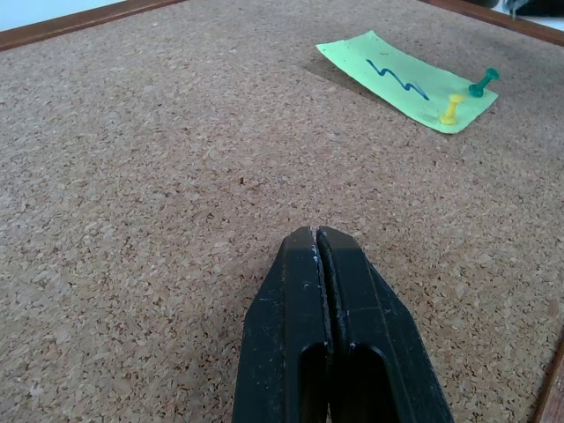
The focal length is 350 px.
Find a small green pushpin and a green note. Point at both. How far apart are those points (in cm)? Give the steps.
Small green pushpin: pixel (477, 88), depth ≈ 17.1 cm
Green note: pixel (414, 85), depth ≈ 17.3 cm
Gap in the image plane ≈ 3.1 cm
Depth gap = 17.3 - 17.1 = 0.2 cm
Total distance = √(gap in the image plane² + depth gap²) = √(3.1² + 0.2²) = 3.1 cm
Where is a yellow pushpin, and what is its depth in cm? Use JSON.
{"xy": [447, 119], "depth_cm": 15.7}
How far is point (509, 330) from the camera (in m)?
0.096
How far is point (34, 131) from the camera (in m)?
0.138
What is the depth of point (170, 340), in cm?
9.0
